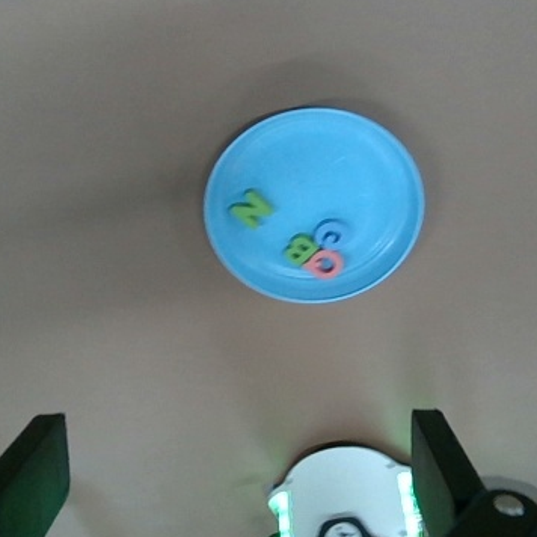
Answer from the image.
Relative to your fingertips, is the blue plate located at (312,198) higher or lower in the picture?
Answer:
higher
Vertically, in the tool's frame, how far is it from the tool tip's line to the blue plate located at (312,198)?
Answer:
up: 1.0 in
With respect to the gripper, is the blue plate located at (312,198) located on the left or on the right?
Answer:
right
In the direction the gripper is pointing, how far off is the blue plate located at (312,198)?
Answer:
15.4 in
